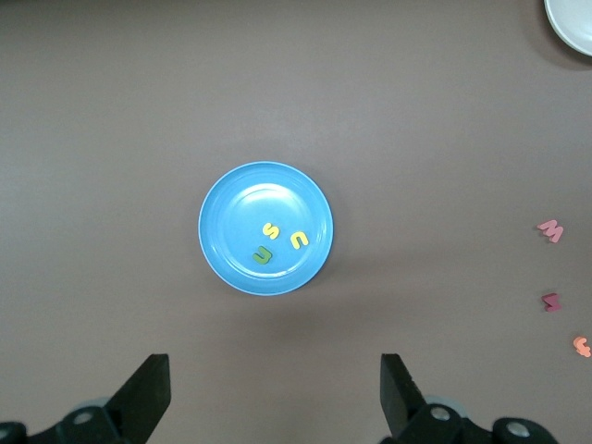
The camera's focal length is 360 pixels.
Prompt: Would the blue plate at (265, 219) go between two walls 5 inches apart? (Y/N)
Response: N

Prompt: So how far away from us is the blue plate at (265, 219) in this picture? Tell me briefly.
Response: Measured from the camera, the blue plate at (265, 219) is 544 millimeters away.

